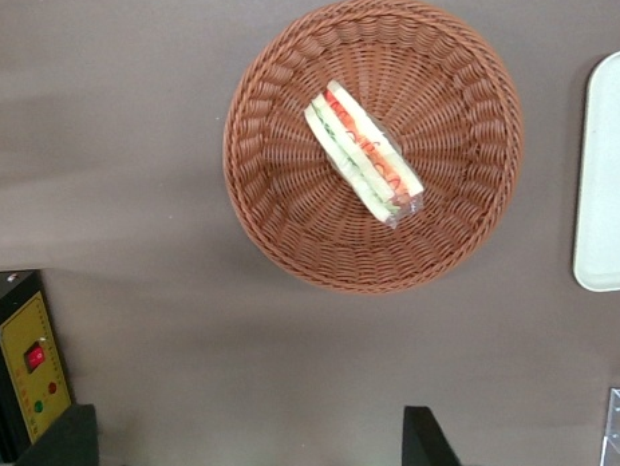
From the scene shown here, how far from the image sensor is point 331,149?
497 mm

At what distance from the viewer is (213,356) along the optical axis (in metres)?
0.653

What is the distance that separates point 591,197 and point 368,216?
24.8 cm

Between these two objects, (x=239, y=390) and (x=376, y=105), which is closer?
(x=376, y=105)

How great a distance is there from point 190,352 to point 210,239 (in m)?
0.157

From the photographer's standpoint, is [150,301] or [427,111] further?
[150,301]

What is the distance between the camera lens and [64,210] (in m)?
0.589

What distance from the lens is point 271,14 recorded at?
0.525 metres

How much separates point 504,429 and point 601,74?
44.9 cm

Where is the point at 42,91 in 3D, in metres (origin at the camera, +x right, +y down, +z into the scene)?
(-0.286, -0.151, 0.547)

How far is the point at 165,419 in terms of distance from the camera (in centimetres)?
68.3

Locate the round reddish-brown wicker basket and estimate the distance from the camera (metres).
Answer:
(263, 186), 0.557 metres

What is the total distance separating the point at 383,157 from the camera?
1.537 ft

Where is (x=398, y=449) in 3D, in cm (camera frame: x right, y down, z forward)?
(11.9, 29.3, 69.9)

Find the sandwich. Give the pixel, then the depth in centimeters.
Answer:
(363, 154), 47.7 centimeters

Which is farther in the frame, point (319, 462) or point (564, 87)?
point (319, 462)

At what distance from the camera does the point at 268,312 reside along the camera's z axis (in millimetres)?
632

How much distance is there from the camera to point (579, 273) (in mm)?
608

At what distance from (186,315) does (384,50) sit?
0.379 meters
